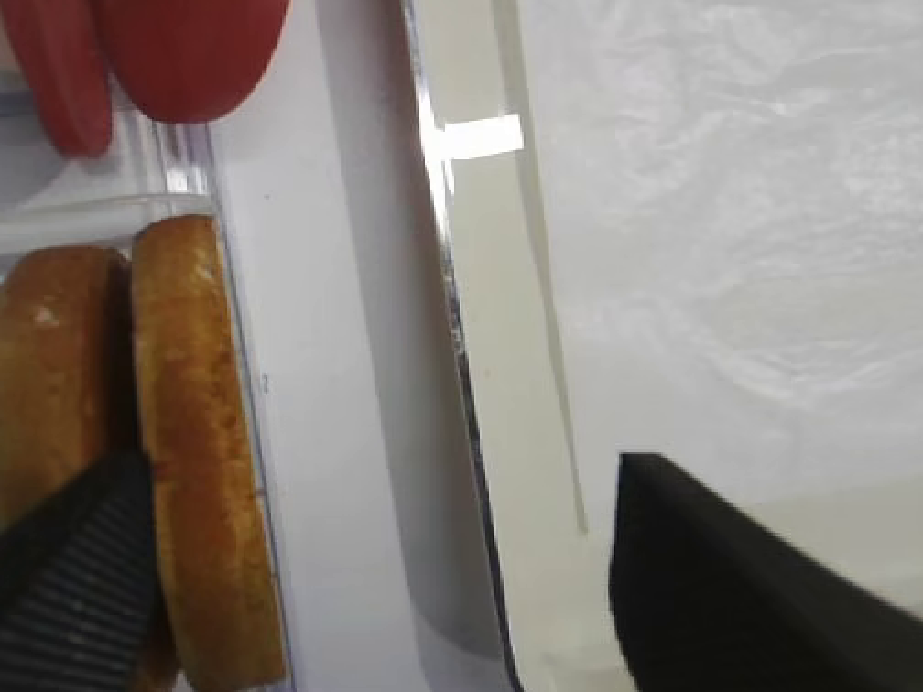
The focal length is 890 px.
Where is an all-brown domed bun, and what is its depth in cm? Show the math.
Position in the image: (211, 539)
Edge pixels: (160, 225), (236, 691)
Span in the image = sqrt((236 - 160)^2 + (691 - 225)^2) = 472 px
Real span ≈ 8.6 cm
Distance = focal length * real span / span in the image = 890 * 8.6 / 472 = 16.2 cm
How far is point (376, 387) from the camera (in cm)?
25.4
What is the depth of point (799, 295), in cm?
26.3
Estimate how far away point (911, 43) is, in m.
0.264
